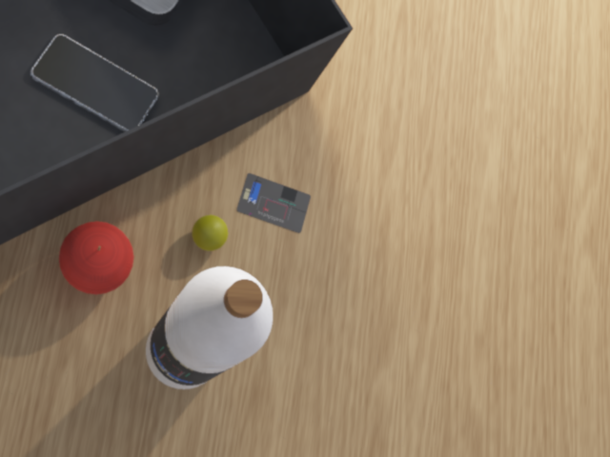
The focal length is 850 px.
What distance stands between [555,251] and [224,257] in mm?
459

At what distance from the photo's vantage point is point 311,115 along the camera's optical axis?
1111 millimetres

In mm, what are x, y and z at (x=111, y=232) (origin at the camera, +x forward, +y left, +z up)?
(921, 211, -5)

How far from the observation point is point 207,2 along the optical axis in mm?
1109

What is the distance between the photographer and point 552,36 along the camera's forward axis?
126.7 cm

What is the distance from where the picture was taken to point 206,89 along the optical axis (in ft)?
3.52

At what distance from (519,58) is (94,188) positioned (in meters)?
0.65

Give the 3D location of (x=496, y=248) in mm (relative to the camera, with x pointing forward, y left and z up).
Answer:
(1138, -254, -26)

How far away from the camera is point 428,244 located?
1110 mm

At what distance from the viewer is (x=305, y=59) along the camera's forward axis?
96.9 cm

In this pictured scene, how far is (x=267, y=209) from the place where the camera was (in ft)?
3.46

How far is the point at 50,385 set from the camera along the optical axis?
0.92m

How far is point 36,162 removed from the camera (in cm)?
98.4

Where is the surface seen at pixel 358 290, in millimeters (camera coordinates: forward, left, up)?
(1063, -67, -78)

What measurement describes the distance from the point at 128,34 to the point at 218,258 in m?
0.31
